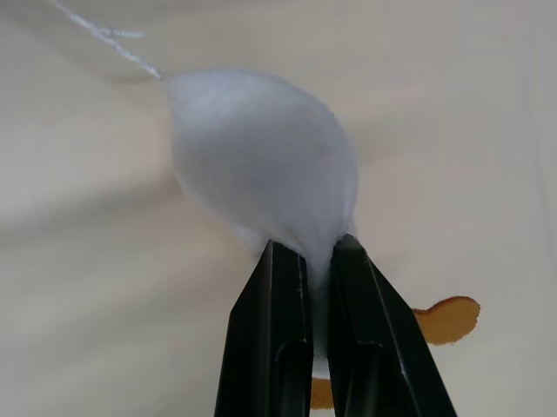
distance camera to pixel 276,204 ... 0.079 metres.
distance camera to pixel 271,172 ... 0.083 metres.
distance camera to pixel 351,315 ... 0.064 metres.
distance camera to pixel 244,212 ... 0.084 metres.
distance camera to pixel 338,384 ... 0.070 metres.
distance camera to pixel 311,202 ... 0.078 metres.
